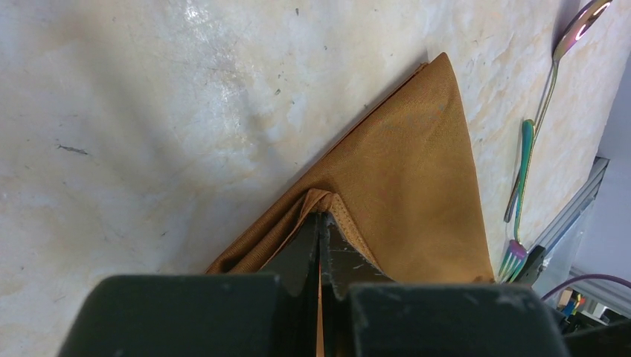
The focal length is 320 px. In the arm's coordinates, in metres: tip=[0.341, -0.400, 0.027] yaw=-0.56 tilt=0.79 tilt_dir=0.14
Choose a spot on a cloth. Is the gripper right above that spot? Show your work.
Cloth: pixel (393, 181)
Going straight down, the gripper lands at: (311, 213)
Error right in the picture ≈ 0.054 m
Error up in the picture ≈ 0.004 m
Picture right, in the arm's axes = (cos(yaw), sin(yaw)) = (cos(-0.56), sin(-0.56)) = (0.847, -0.531)
Picture up, in the arm's axes = (-sin(yaw), cos(yaw)) = (0.531, 0.847)
Move = error right * picture right + error up * picture up = 0.054 * (0.847, -0.531) + 0.004 * (0.531, 0.847) = (0.048, -0.025) m
New position = tip + move = (0.341, -0.400) + (0.048, -0.025) = (0.389, -0.425) m
Distance to move = sqrt(0.048^2 + (-0.025)^2) = 0.054 m
Lined up (within 0.02 m)? 0.054 >= 0.02, so no
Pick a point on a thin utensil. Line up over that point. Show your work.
Thin utensil: pixel (574, 26)
Going straight down, the gripper lands at: (311, 213)
Error right in the picture ≈ 0.231 m
Error up in the picture ≈ 0.089 m
Picture right, in the arm's axes = (cos(yaw), sin(yaw)) = (cos(-0.56), sin(-0.56)) = (0.847, -0.531)
Picture up, in the arm's axes = (-sin(yaw), cos(yaw)) = (0.531, 0.847)
Move = error right * picture right + error up * picture up = 0.231 * (0.847, -0.531) + 0.089 * (0.531, 0.847) = (0.243, -0.047) m
New position = tip + move = (0.341, -0.400) + (0.243, -0.047) = (0.584, -0.447) m
Distance to move = sqrt(0.243^2 + (-0.047)^2) = 0.248 m
Lined up already (within 0.02 m)? 0.248 >= 0.02, so no
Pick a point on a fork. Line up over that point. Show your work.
Fork: pixel (516, 256)
Going straight down, the gripper lands at: (311, 213)
Error right in the picture ≈ 0.288 m
Error up in the picture ≈ -0.150 m
Picture right, in the arm's axes = (cos(yaw), sin(yaw)) = (cos(-0.56), sin(-0.56)) = (0.847, -0.531)
Picture up, in the arm's axes = (-sin(yaw), cos(yaw)) = (0.531, 0.847)
Move = error right * picture right + error up * picture up = 0.288 * (0.847, -0.531) + (-0.150) * (0.531, 0.847) = (0.164, -0.280) m
New position = tip + move = (0.341, -0.400) + (0.164, -0.280) = (0.505, -0.680) m
Distance to move = sqrt(0.164^2 + (-0.280)^2) = 0.324 m
Lined up already (within 0.02 m)? 0.324 >= 0.02, so no
